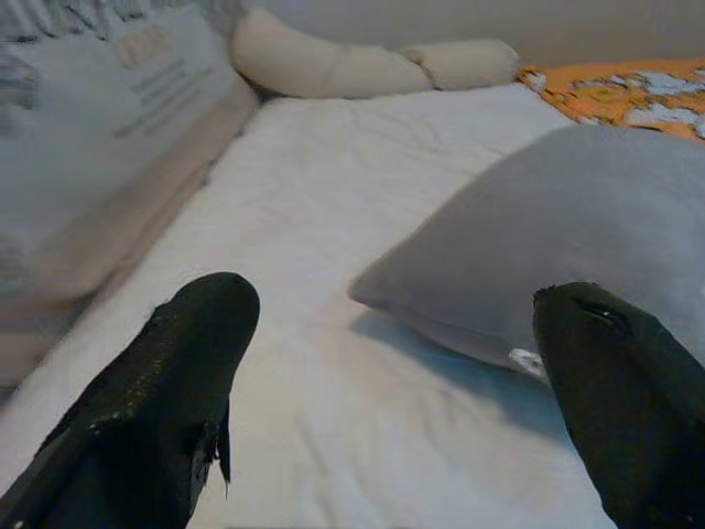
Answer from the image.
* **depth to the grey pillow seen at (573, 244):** 30.8 cm
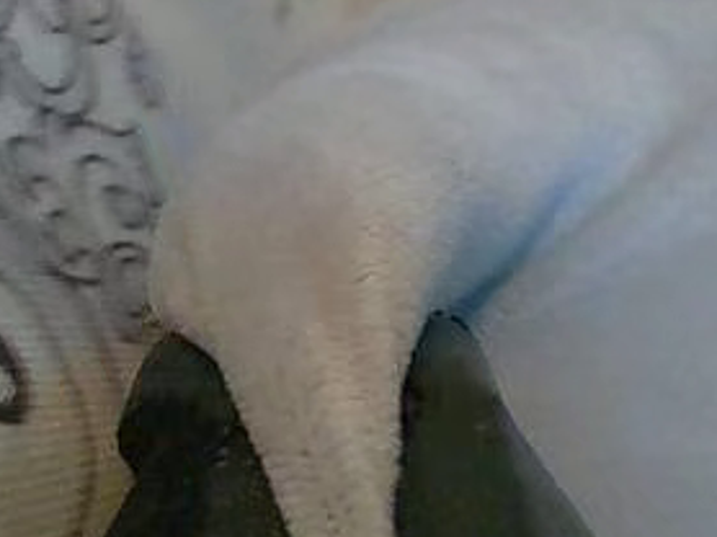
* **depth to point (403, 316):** 7.5 cm
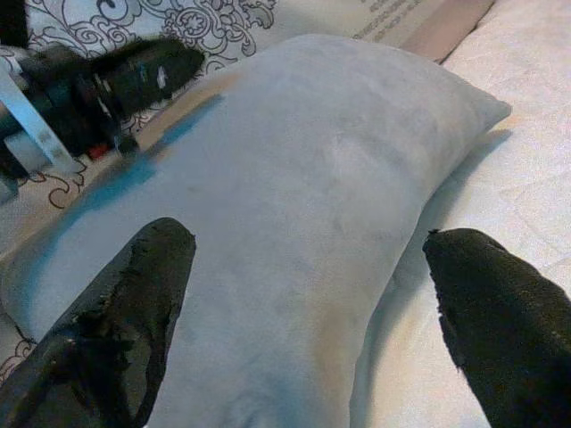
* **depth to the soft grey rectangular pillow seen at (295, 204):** 20.9 cm
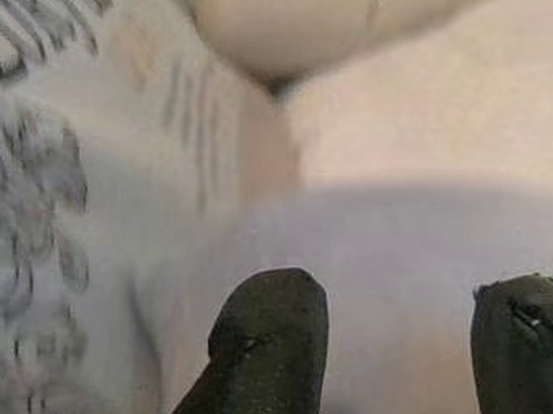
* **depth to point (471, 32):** 88.3 cm
